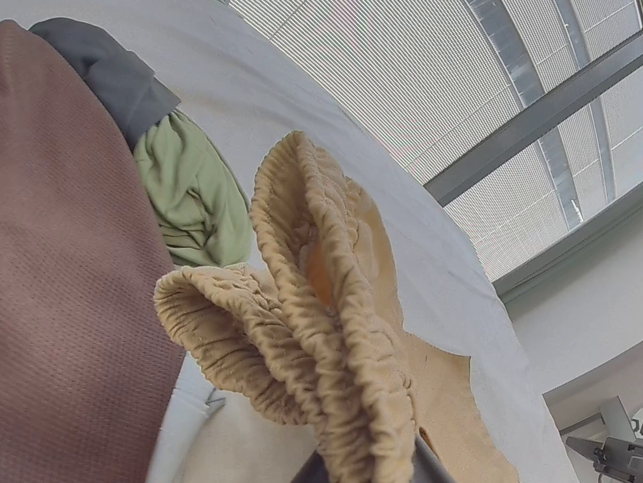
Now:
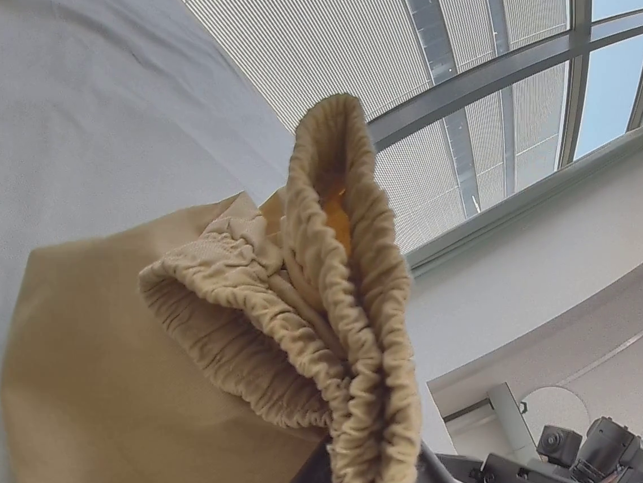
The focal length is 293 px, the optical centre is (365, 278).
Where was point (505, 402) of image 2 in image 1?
[617, 416]
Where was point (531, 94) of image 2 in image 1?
[619, 99]
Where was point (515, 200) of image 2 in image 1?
[618, 207]
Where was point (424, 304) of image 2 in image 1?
[534, 318]
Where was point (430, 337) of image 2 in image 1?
[541, 350]
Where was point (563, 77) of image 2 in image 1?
out of view
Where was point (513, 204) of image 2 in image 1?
[616, 210]
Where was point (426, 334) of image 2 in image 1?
[537, 348]
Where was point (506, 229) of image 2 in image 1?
[611, 237]
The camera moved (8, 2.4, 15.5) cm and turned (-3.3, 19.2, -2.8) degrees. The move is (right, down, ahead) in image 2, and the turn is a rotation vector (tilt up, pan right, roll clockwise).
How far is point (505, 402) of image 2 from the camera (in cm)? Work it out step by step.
In image 1: (617, 416)
Lens distortion: too large to triangulate
Depth ≈ 202.6 cm
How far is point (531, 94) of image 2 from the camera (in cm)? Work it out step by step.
In image 1: (619, 99)
Lens distortion: too large to triangulate
Depth ≈ 139.7 cm
